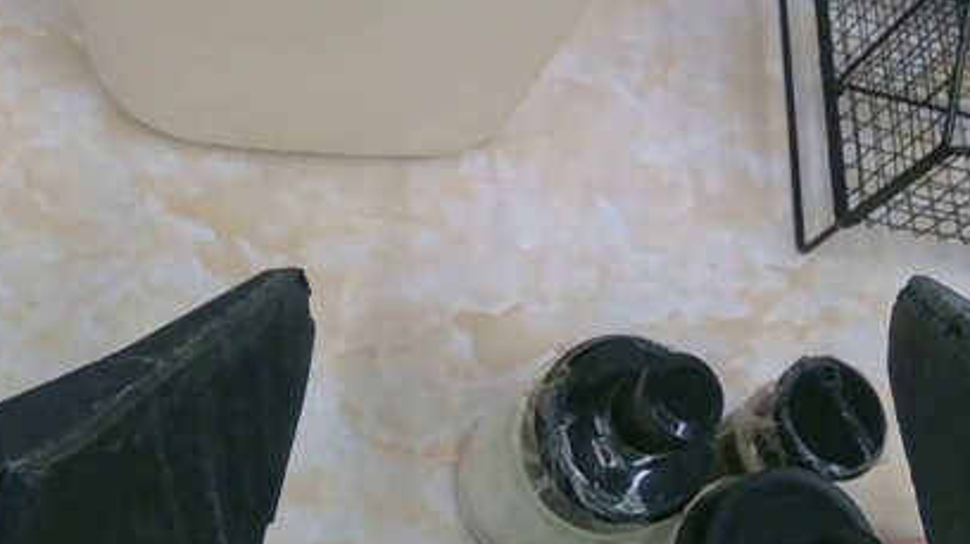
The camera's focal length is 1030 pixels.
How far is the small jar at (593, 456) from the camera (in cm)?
30.9
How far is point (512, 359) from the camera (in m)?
0.422
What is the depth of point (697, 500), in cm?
32.2
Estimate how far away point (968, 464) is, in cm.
11.6
